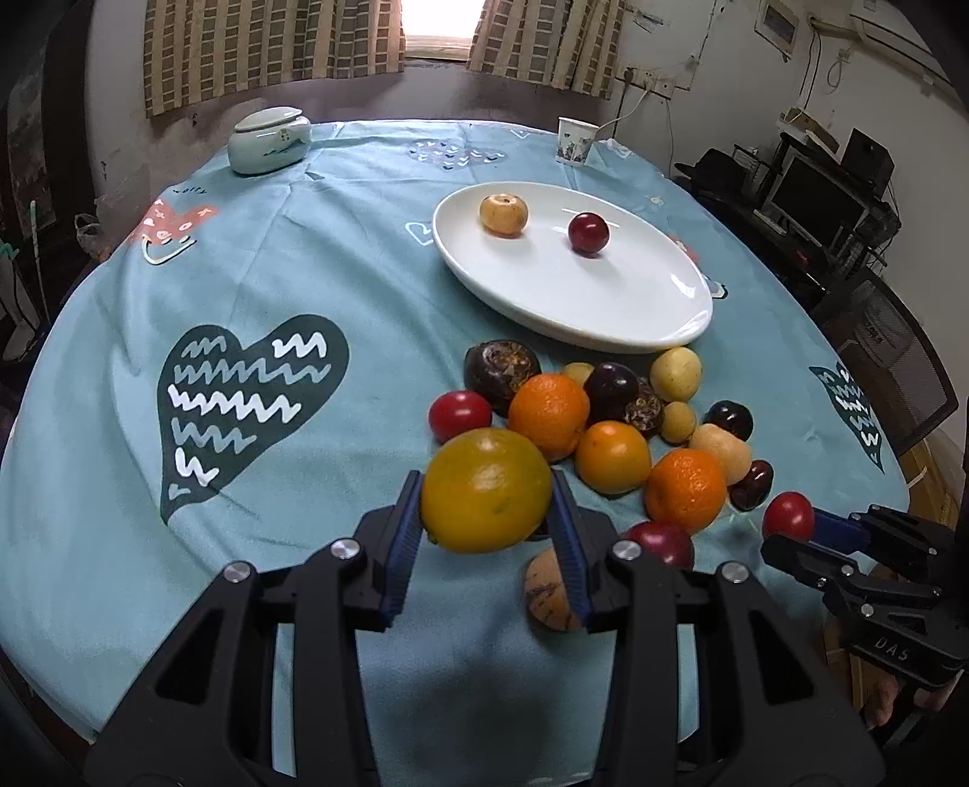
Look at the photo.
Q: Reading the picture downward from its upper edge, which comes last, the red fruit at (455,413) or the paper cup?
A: the red fruit
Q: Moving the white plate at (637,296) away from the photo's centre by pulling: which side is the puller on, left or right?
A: right
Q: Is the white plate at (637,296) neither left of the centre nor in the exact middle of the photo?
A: yes
